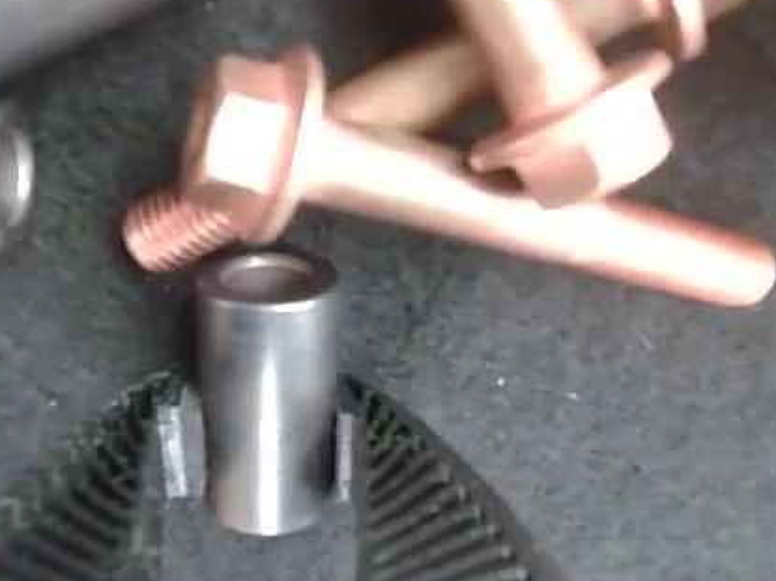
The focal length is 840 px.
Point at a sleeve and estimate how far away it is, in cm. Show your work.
Pixel: (268, 355)
Endpoints: (200, 392), (335, 387)
Apparent size = sqrt((335 - 200)**2 + (392 - 387)**2) = 135 px
True size ~ 1.8 cm
Distance from the camera = focal length * true size / apparent size = 840 * 1.8 / 135 = 11.2 cm
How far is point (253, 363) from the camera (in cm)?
10.7
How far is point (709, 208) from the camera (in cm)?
11.1
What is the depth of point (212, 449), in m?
0.115
